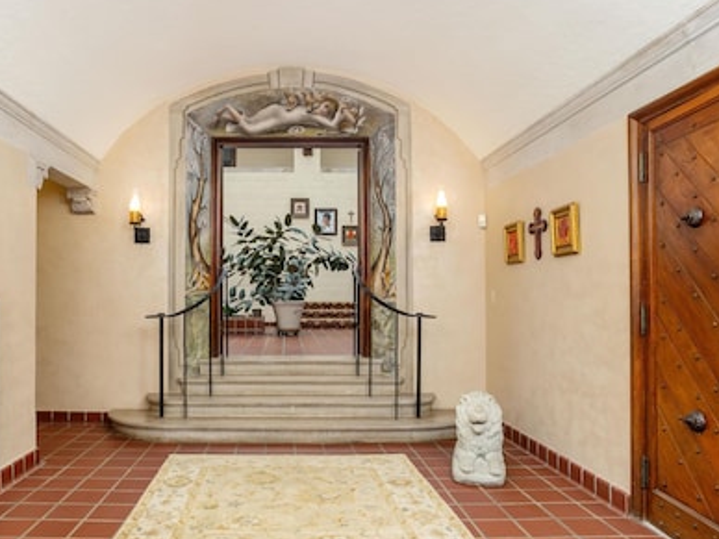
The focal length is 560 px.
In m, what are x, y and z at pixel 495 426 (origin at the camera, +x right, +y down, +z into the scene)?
(0.82, 0.98, 3.55)

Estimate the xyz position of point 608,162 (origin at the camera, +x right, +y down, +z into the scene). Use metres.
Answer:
(1.39, -0.60, 3.44)

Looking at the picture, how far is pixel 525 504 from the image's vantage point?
127 inches

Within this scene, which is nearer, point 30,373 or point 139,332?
point 30,373

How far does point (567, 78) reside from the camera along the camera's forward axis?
3646 millimetres

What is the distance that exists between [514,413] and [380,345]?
1375mm

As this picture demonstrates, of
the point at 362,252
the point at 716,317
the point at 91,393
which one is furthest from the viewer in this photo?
the point at 362,252

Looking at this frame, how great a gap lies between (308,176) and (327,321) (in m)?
2.94

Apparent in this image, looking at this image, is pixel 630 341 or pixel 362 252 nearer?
pixel 630 341

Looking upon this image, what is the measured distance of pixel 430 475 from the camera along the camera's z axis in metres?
3.68

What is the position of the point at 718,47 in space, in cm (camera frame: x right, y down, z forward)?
(150, -94, 266)

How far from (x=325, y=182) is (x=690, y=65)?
28.1ft

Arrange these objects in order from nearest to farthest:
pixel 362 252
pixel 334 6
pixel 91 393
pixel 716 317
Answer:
pixel 716 317
pixel 334 6
pixel 91 393
pixel 362 252

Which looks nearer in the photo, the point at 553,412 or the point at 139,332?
the point at 553,412

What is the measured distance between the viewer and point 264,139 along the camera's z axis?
5.40 metres

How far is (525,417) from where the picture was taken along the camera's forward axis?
14.5 feet

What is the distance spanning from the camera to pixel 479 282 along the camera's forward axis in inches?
209

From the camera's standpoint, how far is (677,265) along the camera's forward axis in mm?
2926

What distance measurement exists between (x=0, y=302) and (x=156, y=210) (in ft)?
6.20

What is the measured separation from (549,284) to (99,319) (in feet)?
12.2

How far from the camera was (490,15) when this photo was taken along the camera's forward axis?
3523 mm

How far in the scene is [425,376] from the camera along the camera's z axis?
5.17 metres

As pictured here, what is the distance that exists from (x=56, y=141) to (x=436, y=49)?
288 centimetres
